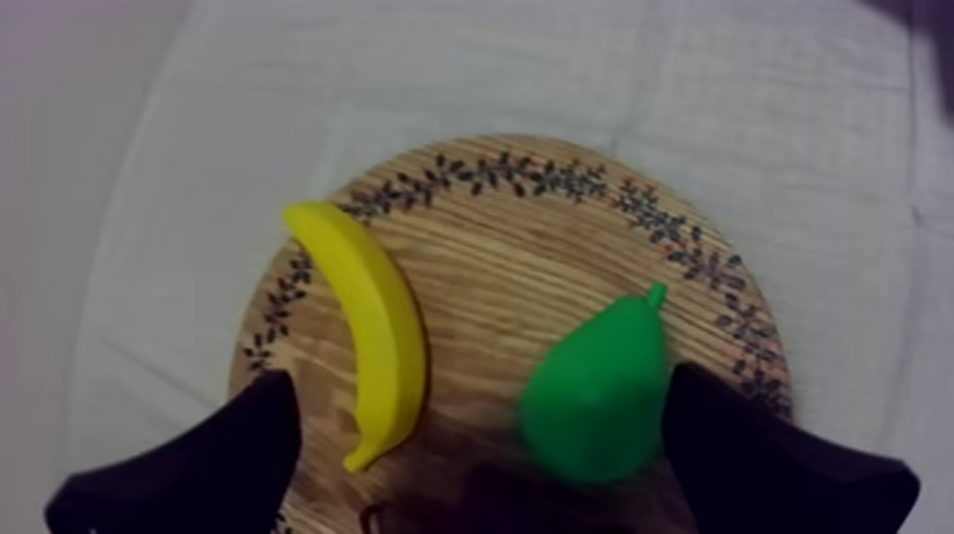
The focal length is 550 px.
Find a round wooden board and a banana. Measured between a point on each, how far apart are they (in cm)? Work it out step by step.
Round wooden board: at (528, 230), depth ≈ 30.1 cm
Banana: at (365, 280), depth ≈ 27.9 cm
Difference across the image ≈ 9.0 cm
Depth difference = 30.1 − 27.9 = 2.2 cm
Total distance = √(difference across the image² + depth difference²) = √(9.0² + 2.2²) = 9.3 cm
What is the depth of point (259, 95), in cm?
39.6
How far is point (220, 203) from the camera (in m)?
0.385
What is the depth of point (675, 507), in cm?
25.0
